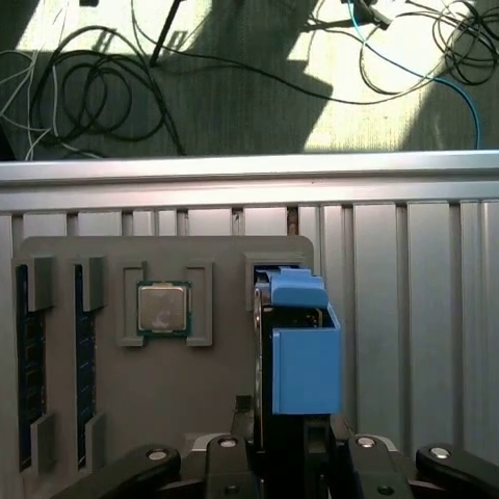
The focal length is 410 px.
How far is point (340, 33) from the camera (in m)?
1.120
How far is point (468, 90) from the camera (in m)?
1.132
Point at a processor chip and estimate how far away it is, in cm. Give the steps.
Position in the image: (162, 312)
Edge pixels: (164, 282), (164, 335)
Apparent size = 335 - 282 = 53 px
Actual size ≈ 3.6 cm
Distance from the camera = focal length · actual size / apparent size = 410 · 3.6 / 53 = 27.8 cm
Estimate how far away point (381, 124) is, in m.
1.131
